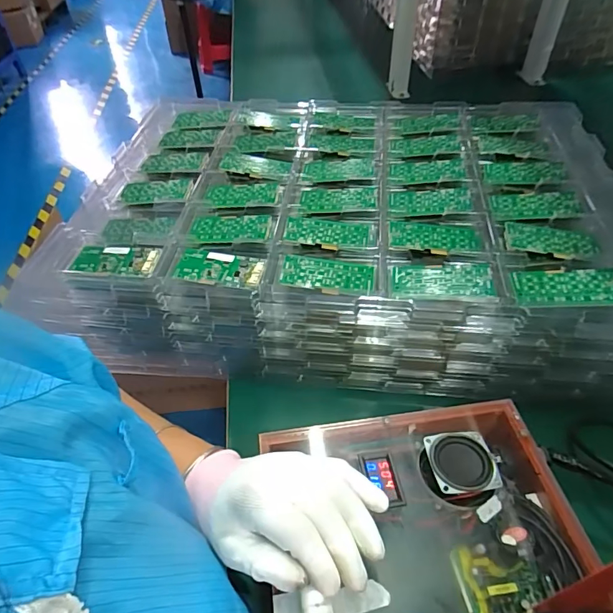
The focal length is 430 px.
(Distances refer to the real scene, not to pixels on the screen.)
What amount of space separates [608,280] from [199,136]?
0.563m

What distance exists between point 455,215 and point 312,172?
0.198 meters

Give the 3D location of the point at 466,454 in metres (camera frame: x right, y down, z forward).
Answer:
(0.133, 0.124, 0.360)

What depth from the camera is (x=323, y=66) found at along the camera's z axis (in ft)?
4.098

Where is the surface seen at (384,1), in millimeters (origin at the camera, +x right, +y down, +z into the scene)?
(255, -1005, 1503)

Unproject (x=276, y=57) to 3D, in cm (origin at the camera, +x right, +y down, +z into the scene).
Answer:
(-9.4, -75.0, 135.1)

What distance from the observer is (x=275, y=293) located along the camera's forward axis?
0.434 meters

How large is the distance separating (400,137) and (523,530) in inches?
20.33

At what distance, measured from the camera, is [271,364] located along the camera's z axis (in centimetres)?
49.7

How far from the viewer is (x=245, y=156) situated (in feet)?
2.037

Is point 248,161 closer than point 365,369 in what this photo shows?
No

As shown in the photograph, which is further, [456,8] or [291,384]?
[456,8]

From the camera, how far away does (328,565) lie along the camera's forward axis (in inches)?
10.07

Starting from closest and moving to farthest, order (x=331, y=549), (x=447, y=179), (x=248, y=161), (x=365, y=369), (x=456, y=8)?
1. (x=331, y=549)
2. (x=365, y=369)
3. (x=447, y=179)
4. (x=248, y=161)
5. (x=456, y=8)

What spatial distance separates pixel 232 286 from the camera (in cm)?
44.9

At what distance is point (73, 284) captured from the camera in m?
0.457

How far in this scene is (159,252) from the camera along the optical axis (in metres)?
0.488

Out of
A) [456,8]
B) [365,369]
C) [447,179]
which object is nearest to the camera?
[365,369]

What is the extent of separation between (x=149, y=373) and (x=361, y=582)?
380mm

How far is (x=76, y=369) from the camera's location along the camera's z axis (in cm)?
26.7

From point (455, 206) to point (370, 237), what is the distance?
10.5 centimetres

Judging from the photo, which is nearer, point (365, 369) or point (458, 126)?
point (365, 369)

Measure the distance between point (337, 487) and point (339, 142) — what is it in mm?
502
